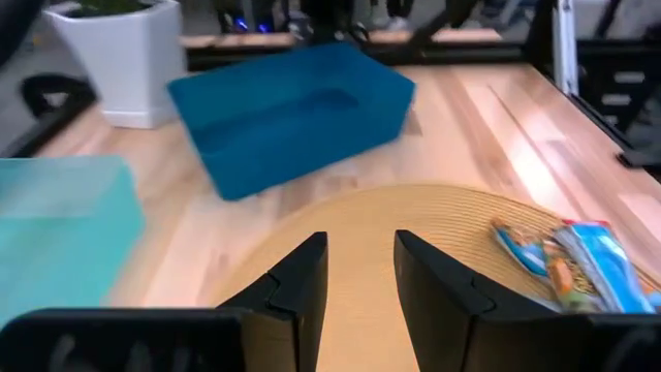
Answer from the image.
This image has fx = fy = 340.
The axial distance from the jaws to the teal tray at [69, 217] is 207 millimeters.
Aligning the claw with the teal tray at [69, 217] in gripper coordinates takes 277 millimeters to the left and 86 millimeters down.
